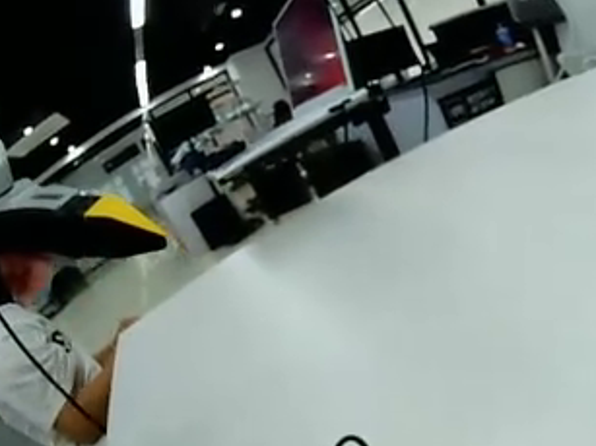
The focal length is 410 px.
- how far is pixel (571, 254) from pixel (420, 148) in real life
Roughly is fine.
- 17 inches
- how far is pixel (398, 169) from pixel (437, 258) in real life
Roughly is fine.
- 11 inches
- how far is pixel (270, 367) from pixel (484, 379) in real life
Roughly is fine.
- 5 inches
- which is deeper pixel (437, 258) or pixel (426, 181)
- Pixel (426, 181)
